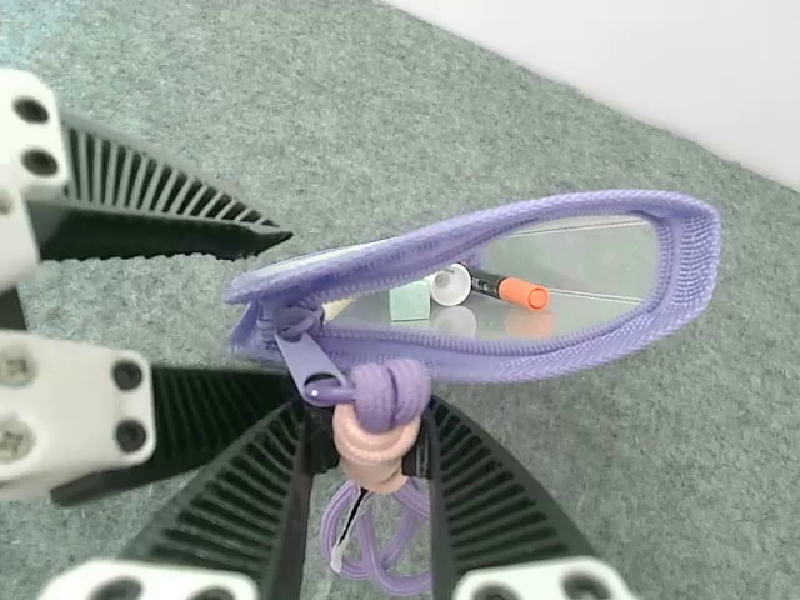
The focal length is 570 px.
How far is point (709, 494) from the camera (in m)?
0.307
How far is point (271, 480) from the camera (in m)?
0.097
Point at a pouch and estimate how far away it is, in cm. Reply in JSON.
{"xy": [588, 263], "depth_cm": 36.7}
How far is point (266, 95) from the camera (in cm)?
37.9
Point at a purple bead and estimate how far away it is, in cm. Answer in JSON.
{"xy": [381, 386], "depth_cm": 11.5}
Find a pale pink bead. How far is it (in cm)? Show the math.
Position in the image: (371, 453)
Endpoints: (336, 444), (403, 457)
Span in the image = sqrt((403 - 336)^2 + (457 - 444)^2) = 68 px
Actual span: about 1.5 cm
Depth = focal length * actual span / span in the image = 570 * 1.5 / 68 = 12.6 cm
